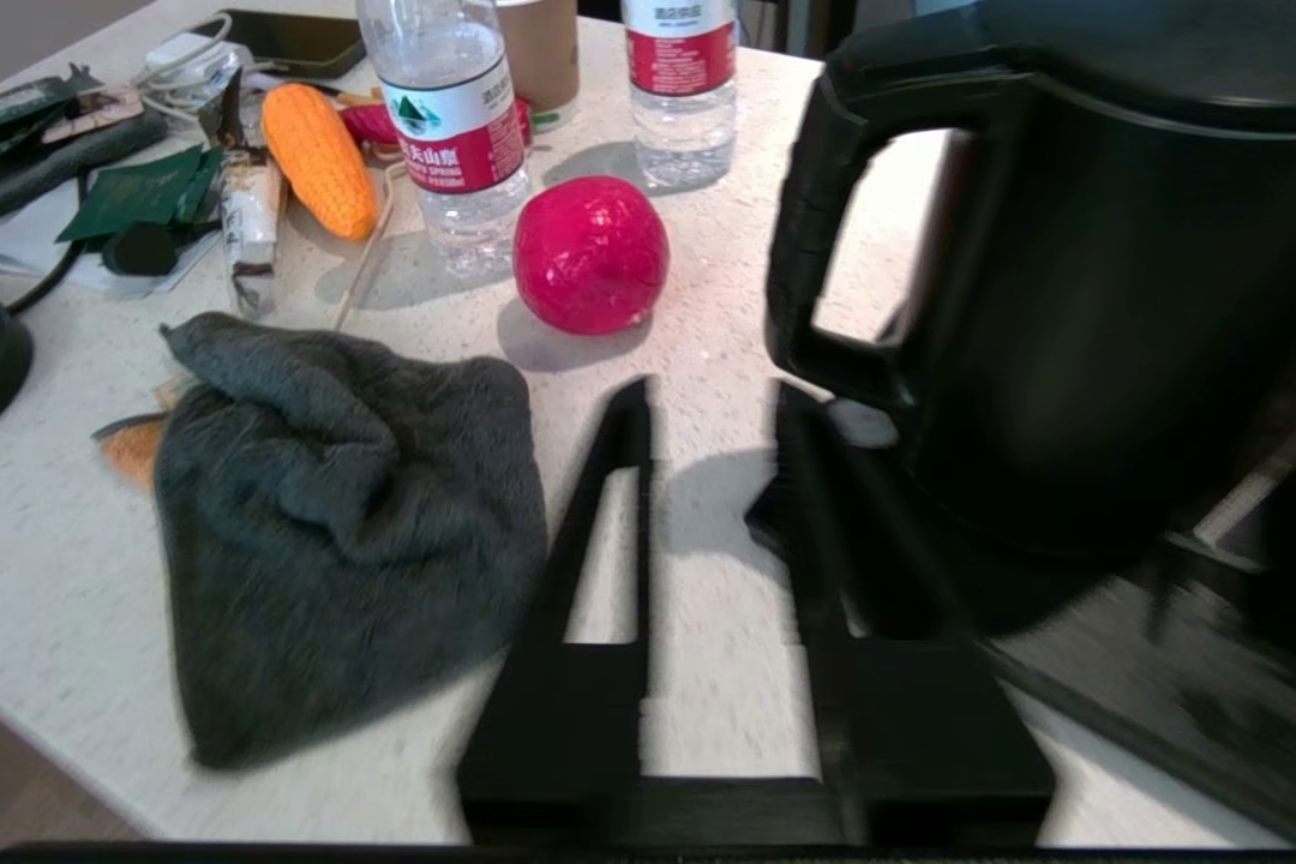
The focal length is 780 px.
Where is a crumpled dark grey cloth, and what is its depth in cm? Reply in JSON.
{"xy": [346, 516], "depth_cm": 32.5}
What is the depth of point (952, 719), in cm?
7.9
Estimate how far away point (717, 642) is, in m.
0.313
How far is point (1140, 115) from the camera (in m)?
0.198
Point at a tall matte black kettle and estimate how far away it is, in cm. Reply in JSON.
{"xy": [1102, 276], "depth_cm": 23.2}
